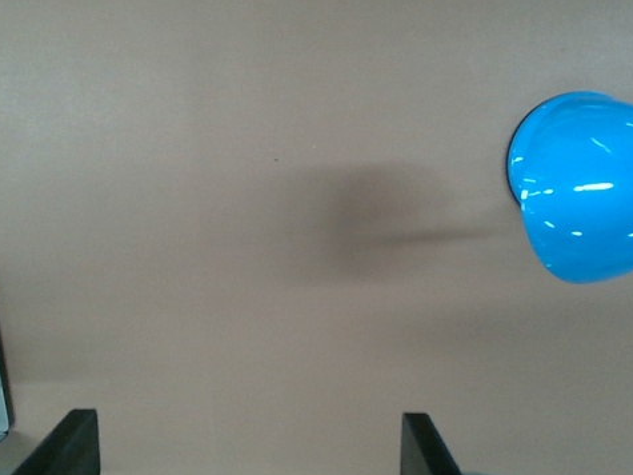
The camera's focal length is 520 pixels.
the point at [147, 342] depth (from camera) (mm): 565
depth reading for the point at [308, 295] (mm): 563
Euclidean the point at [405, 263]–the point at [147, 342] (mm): 298
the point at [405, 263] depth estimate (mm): 562
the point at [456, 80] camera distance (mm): 534
